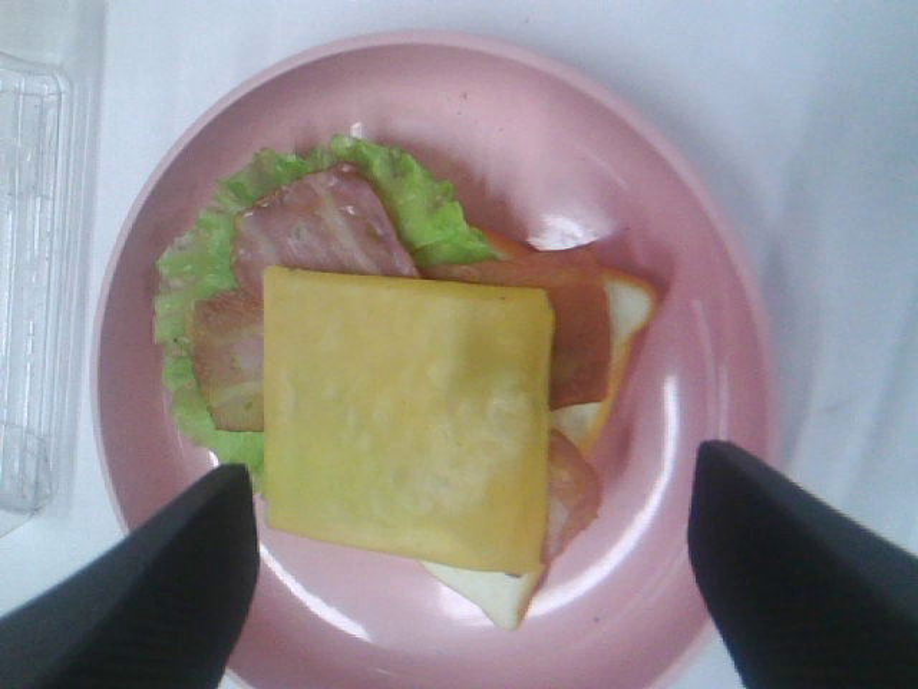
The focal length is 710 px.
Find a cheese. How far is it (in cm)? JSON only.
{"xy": [406, 386], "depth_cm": 18.9}
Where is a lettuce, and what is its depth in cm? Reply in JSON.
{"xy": [428, 218], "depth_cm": 19.7}
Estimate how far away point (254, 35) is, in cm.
23.7
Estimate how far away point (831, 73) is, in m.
0.190
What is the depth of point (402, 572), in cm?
23.8
